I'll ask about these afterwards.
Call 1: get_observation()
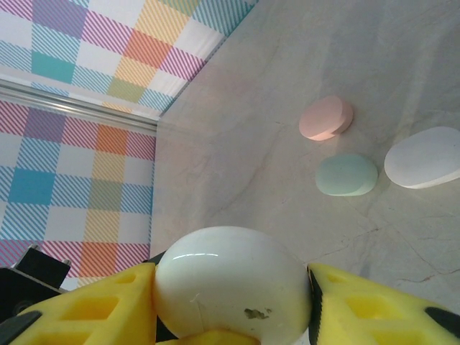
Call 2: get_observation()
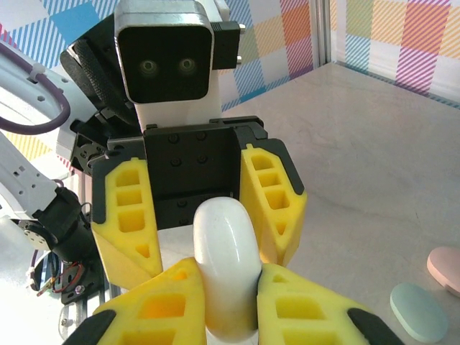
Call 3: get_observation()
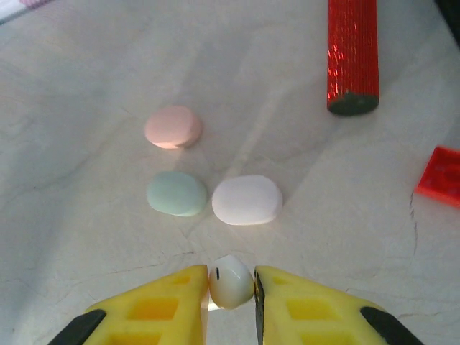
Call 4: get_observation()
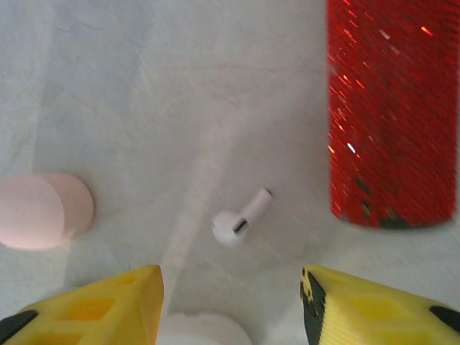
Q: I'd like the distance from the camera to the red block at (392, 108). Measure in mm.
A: 81 mm
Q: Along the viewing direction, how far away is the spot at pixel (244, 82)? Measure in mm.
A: 130 mm
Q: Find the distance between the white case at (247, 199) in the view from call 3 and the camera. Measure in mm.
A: 234 mm
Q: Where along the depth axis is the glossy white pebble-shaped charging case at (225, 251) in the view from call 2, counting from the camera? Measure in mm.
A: 82 mm
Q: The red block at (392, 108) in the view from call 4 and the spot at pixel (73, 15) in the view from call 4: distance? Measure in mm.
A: 168 mm
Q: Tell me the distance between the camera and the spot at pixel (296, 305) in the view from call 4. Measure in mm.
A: 134 mm
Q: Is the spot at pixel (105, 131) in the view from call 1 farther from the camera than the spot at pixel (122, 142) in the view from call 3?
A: Yep
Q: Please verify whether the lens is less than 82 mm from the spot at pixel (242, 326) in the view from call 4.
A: Nope
